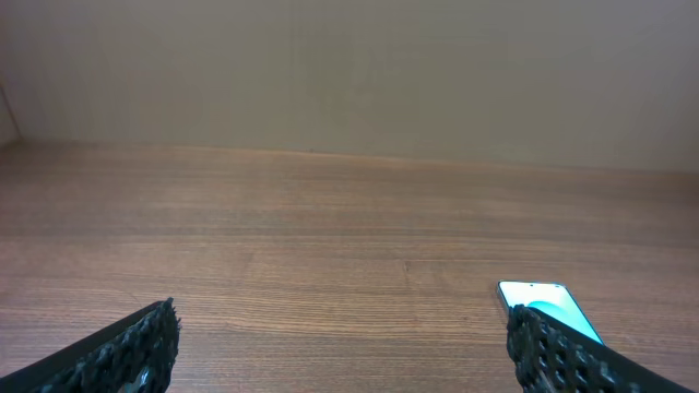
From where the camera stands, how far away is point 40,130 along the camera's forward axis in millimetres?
614

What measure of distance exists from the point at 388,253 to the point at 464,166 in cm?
29.7

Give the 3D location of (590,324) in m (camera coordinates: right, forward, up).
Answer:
(0.218, 0.318, -0.116)

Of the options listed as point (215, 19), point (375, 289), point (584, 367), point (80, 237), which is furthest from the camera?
point (215, 19)

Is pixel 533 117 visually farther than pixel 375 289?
Yes

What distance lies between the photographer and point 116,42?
0.543 m

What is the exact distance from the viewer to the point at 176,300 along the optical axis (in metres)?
0.320

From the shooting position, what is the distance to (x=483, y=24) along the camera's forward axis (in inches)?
20.91

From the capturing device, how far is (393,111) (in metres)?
0.599

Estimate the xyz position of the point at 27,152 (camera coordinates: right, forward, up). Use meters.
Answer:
(-0.526, 0.571, 0.074)

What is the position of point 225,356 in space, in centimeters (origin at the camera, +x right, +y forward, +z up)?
(-9.7, 27.5, -12.4)

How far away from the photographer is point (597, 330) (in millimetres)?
321

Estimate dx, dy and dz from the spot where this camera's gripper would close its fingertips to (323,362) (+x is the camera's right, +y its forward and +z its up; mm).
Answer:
(-20, 181, -96)

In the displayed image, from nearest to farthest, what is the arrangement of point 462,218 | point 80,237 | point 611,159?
point 80,237, point 462,218, point 611,159

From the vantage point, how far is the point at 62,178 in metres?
0.504

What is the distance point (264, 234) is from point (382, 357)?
202 mm

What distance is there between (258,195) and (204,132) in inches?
8.22

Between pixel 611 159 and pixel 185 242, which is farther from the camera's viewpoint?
pixel 611 159

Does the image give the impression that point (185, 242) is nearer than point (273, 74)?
Yes

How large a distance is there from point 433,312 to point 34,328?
1.106 feet

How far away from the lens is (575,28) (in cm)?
53.4

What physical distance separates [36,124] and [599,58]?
3.104 feet

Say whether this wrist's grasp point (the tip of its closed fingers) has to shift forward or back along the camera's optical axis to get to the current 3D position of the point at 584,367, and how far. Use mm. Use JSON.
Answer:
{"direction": "back", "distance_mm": 26}

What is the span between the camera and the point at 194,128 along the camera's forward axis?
2.009 feet

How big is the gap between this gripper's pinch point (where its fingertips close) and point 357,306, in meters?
0.243

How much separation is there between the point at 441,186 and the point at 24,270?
512 mm

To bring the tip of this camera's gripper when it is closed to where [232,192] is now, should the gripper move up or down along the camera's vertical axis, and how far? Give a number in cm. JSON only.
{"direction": "up", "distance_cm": 4.0}
